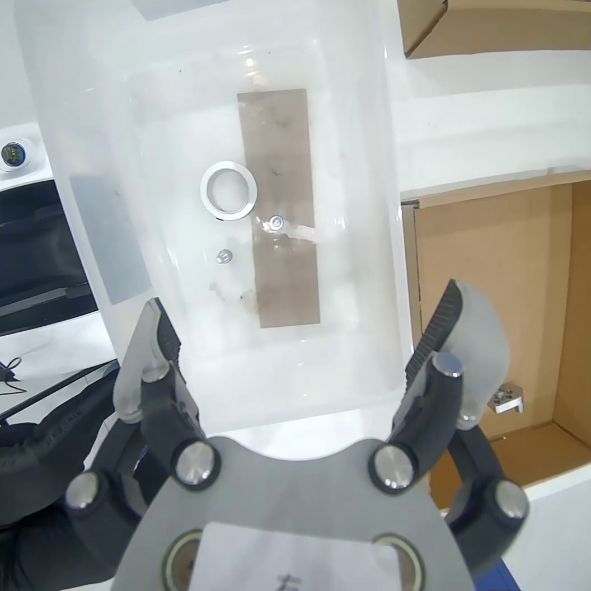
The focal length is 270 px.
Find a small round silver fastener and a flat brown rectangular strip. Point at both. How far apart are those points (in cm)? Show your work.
Small round silver fastener: pixel (275, 223), depth ≈ 25.2 cm
Flat brown rectangular strip: pixel (277, 141), depth ≈ 23.6 cm
Gap in the image plane ≈ 6.9 cm
Depth gap = 25.2 − 23.6 = 1.6 cm
Straight-line distance = √(gap in the image plane² + depth gap²) = √(6.9² + 1.6²) = 7.1 cm
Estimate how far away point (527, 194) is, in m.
0.256
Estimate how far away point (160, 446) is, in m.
0.065
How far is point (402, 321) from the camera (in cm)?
17.9
